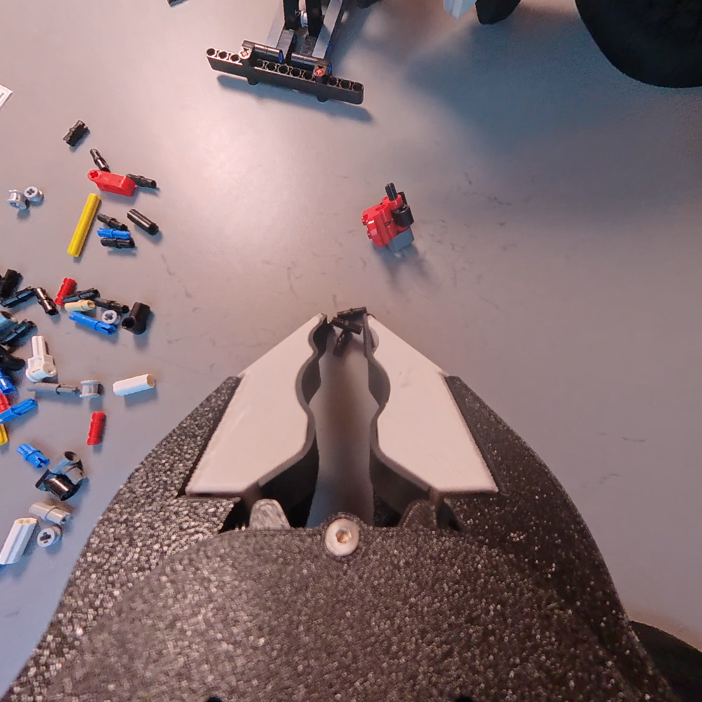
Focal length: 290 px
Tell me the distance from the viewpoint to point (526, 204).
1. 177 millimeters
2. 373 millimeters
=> 1
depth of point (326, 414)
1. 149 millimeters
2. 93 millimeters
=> 1
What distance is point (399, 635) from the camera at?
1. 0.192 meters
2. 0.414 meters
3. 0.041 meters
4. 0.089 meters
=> 3
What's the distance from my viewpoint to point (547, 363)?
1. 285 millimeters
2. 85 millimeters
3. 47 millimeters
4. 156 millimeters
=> 4
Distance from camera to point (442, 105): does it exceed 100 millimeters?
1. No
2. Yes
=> 2
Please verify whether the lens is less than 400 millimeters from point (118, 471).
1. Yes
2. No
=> 1
